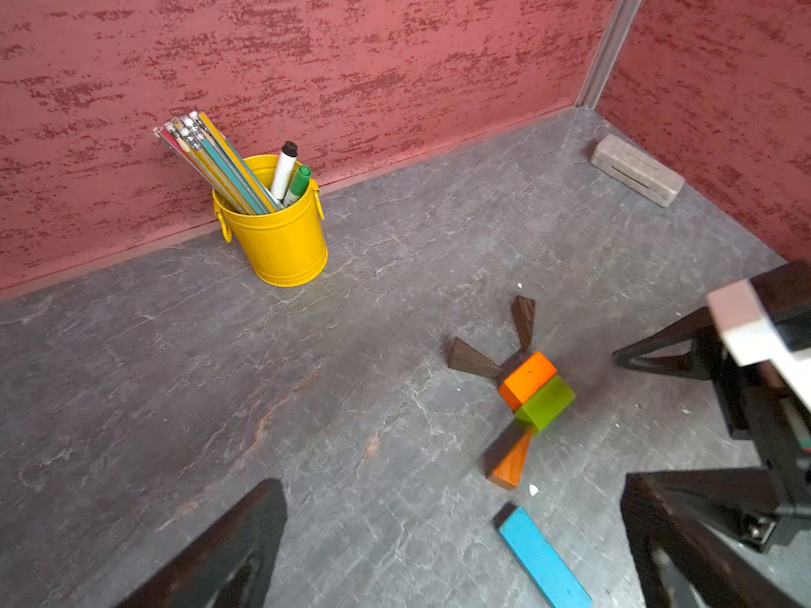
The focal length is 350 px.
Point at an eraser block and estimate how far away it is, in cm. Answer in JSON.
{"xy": [637, 170], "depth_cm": 62.0}
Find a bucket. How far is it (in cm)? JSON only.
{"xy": [284, 242], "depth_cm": 38.3}
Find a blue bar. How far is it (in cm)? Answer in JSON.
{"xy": [544, 559], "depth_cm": 31.0}
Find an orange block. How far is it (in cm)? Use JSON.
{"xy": [528, 378], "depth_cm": 38.4}
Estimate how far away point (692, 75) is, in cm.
64.2
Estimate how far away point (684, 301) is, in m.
0.52
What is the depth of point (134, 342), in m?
0.38
